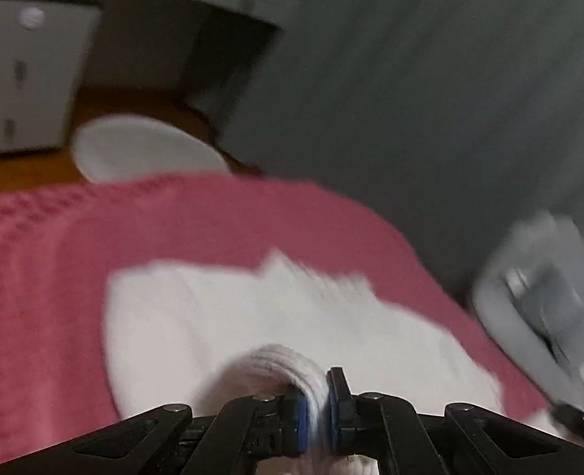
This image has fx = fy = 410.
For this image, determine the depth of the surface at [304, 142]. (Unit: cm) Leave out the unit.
143.4
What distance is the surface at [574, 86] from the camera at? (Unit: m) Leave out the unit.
0.911
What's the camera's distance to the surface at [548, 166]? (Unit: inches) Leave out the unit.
39.7
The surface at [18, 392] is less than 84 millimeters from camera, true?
no
